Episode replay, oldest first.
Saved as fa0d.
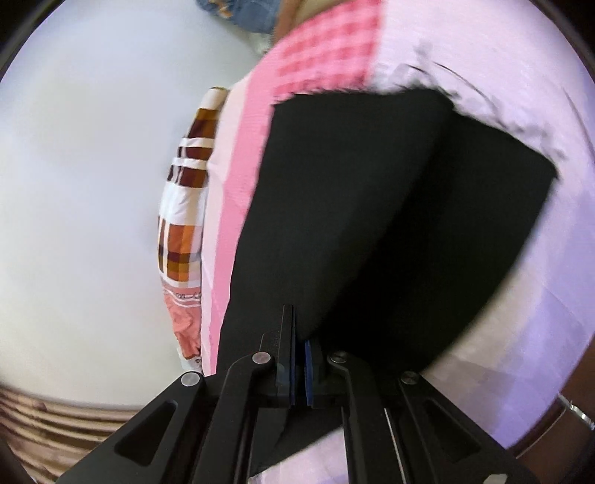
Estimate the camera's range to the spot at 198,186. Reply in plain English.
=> About 535 millimeters.
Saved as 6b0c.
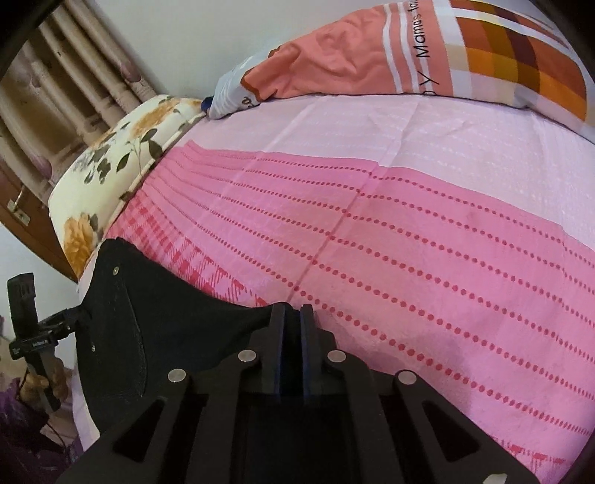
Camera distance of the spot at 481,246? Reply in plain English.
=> It's about 99 millimeters away.
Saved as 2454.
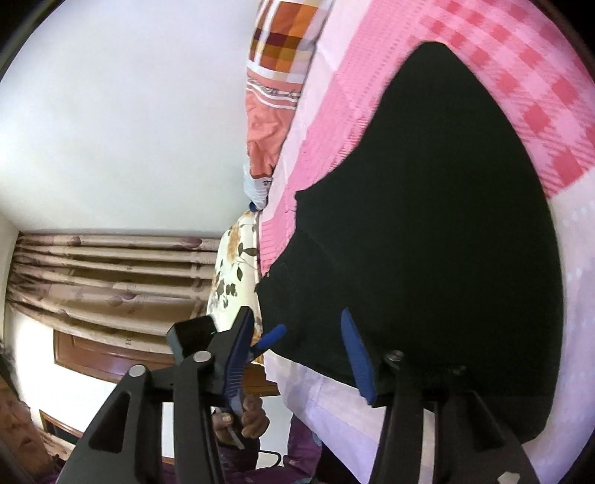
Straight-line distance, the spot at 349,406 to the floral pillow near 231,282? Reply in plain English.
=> Roughly 803 millimeters.
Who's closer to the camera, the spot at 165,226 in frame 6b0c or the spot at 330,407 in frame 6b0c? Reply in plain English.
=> That's the spot at 330,407 in frame 6b0c.
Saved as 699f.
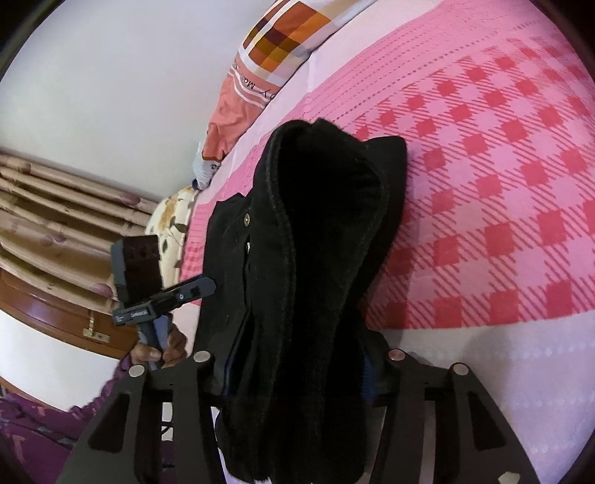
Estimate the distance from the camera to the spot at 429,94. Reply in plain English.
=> It's about 105 millimeters away.
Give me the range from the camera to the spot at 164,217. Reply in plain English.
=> 853 millimeters, roughly.
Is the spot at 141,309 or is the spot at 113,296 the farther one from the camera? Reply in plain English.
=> Looks like the spot at 113,296.
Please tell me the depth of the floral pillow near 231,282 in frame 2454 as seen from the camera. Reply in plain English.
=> Depth: 908 millimeters.
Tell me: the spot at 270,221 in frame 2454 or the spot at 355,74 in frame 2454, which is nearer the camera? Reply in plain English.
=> The spot at 355,74 in frame 2454 is in front.
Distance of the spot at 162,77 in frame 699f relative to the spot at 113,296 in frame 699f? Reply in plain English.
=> roughly 1058 millimeters
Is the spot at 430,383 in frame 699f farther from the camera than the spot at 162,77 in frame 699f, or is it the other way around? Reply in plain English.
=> Farther: the spot at 162,77 in frame 699f
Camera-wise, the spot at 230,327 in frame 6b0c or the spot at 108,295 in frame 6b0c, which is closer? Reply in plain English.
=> The spot at 230,327 in frame 6b0c is nearer the lens.
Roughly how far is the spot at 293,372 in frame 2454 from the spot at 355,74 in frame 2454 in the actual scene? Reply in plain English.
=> Looks like 457 millimeters.
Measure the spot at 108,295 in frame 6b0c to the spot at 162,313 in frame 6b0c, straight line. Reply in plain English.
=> Straight line: 95 millimeters.
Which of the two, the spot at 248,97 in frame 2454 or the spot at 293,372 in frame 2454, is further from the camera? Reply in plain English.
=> I'd go with the spot at 248,97 in frame 2454.
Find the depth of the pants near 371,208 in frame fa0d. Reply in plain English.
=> 103 millimeters.
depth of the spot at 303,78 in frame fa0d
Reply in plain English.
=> It's about 162 millimeters away.
